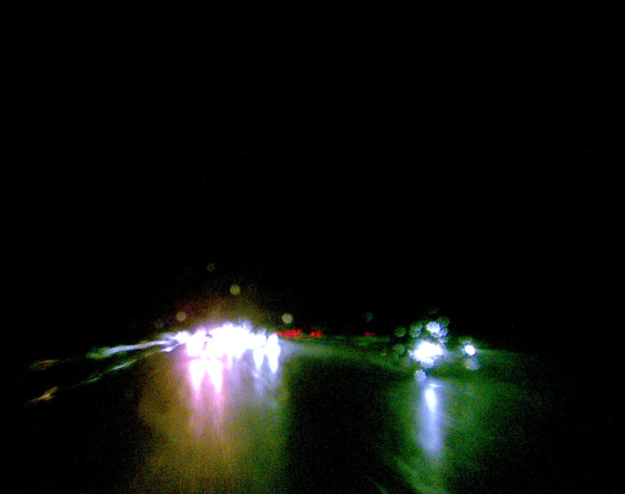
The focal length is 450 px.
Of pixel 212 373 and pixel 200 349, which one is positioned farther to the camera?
pixel 200 349

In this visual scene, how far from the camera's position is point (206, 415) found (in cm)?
839

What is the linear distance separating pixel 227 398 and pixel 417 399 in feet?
14.2

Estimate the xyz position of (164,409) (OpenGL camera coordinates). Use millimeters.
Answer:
(-3058, -3393, -8952)

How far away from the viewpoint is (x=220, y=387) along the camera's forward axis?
12573mm

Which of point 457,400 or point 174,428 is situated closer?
point 174,428

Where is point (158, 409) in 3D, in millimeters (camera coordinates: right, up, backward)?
(-3171, -3382, -8882)

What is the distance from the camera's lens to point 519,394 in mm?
11291

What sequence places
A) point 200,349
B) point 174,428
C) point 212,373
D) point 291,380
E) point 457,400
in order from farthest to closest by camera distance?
point 200,349
point 212,373
point 291,380
point 457,400
point 174,428

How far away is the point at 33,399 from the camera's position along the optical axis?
10.5 metres

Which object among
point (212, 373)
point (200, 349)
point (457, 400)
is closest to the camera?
point (457, 400)

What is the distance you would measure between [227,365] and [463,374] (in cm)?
1017

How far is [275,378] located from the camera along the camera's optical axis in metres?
14.8

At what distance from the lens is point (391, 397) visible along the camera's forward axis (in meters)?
10.8

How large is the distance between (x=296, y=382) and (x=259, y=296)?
35.7ft

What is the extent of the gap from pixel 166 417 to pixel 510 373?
11942mm

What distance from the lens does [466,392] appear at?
37.7 ft

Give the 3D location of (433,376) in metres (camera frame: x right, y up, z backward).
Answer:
(3.83, -4.11, -15.16)

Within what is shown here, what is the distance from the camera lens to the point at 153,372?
1720 cm

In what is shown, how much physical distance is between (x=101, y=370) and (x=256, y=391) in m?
10.3

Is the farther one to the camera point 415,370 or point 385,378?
point 415,370

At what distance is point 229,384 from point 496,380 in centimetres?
759

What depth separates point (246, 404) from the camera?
9.65 metres
